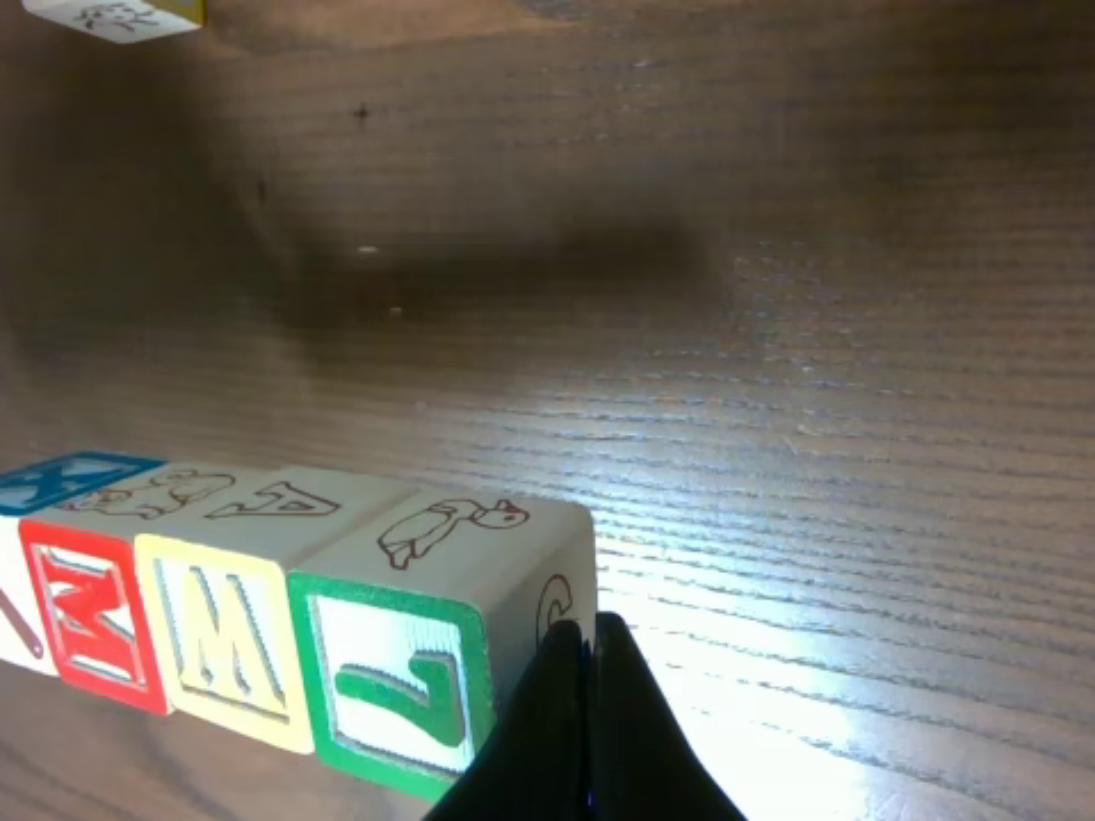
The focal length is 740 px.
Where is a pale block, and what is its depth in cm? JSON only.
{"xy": [211, 568], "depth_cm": 10.1}
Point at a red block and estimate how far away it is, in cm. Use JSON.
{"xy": [83, 568], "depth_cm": 11.4}
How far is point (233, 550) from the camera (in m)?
0.10
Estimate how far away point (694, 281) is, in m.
0.17
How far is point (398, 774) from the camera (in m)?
0.09
